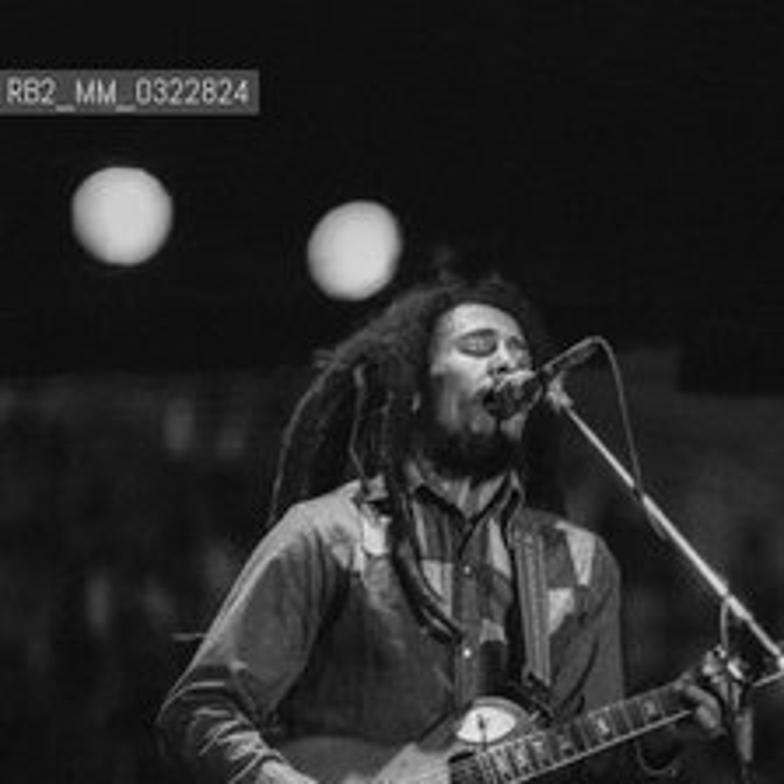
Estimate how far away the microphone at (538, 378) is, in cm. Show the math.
Edges: (488, 407), (606, 346)
True size across the view ≈ 21.3 cm
Size in pixels = √((606 - 488)² + (407 - 346)²) = 133 px
Focal length ≈ 5240 px
Distance = focal length · true size / size in pixels = 5240 · 21.3 / 133 = 839.2 cm
